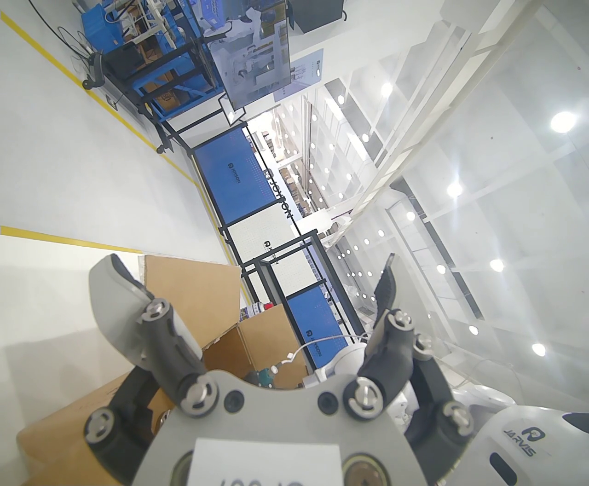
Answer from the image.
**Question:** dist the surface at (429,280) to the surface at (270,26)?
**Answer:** Approx. 674.2 centimeters.

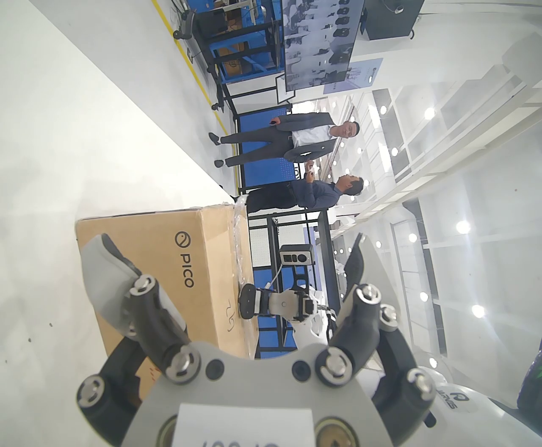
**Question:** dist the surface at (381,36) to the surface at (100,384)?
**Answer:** Approx. 428.5 centimeters.

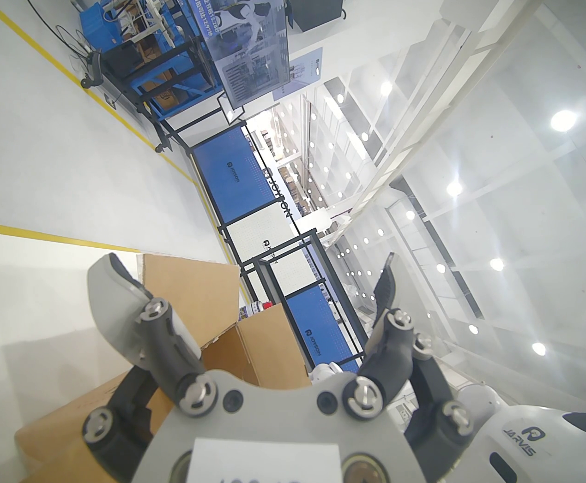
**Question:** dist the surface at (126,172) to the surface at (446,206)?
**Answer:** Approx. 617.4 centimeters.

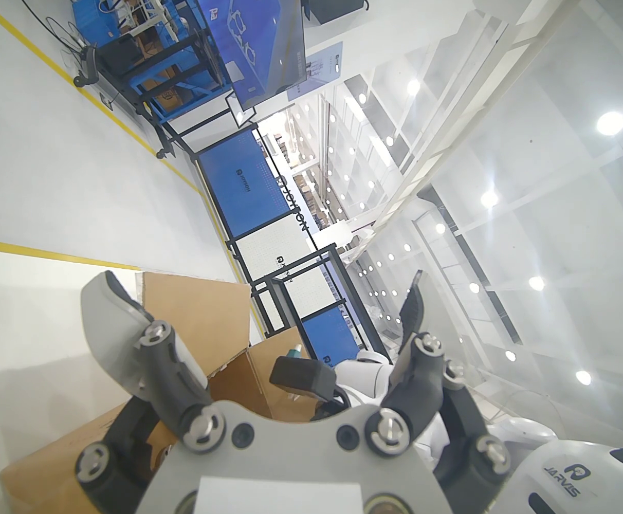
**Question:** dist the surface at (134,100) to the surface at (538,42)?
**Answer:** Approx. 560.1 centimeters.

